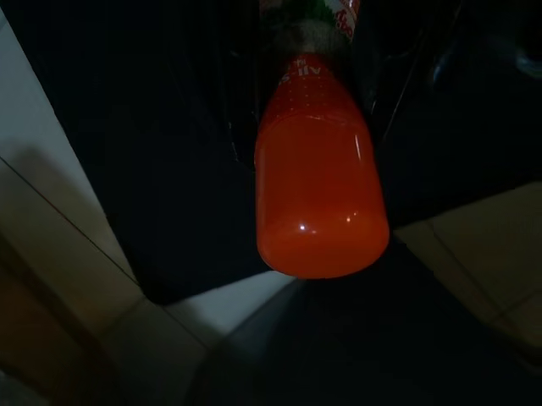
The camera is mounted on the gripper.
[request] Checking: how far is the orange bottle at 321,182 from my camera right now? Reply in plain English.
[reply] From where the picture was taken, the orange bottle at 321,182 is about 62 millimetres away.
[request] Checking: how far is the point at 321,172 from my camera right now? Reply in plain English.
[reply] From where the picture was taken, the point at 321,172 is about 63 millimetres away.
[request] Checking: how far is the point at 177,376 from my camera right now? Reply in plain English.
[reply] From where the picture was taken, the point at 177,376 is about 868 millimetres away.
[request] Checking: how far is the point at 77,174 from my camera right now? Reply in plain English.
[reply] From where the picture was taken, the point at 77,174 is about 692 millimetres away.
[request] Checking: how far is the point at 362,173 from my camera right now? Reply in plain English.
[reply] From where the picture was taken, the point at 362,173 is about 64 millimetres away.
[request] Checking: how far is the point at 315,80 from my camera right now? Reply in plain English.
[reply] From where the picture was taken, the point at 315,80 is about 72 millimetres away.
